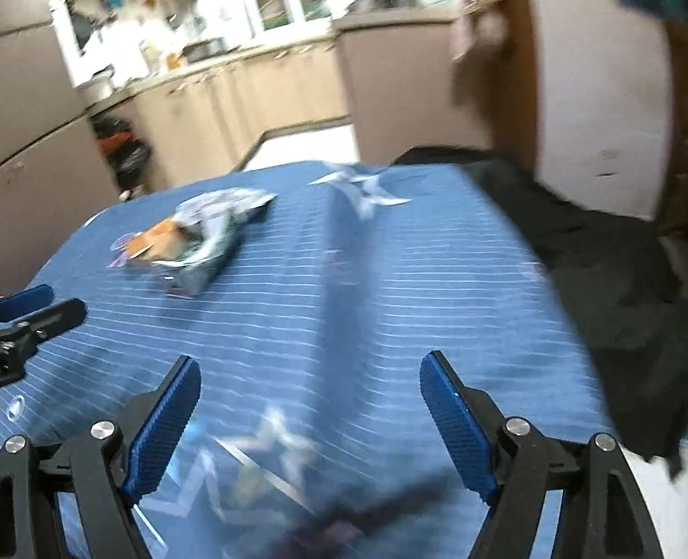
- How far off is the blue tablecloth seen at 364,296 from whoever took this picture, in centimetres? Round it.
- 34 cm
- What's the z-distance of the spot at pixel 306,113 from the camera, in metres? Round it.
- 2.47 m
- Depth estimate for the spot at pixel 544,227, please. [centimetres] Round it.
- 81 cm
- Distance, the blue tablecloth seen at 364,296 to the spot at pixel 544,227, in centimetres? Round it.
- 73 cm
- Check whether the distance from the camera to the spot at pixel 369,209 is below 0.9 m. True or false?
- true
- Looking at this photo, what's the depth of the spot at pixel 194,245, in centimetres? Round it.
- 35 cm
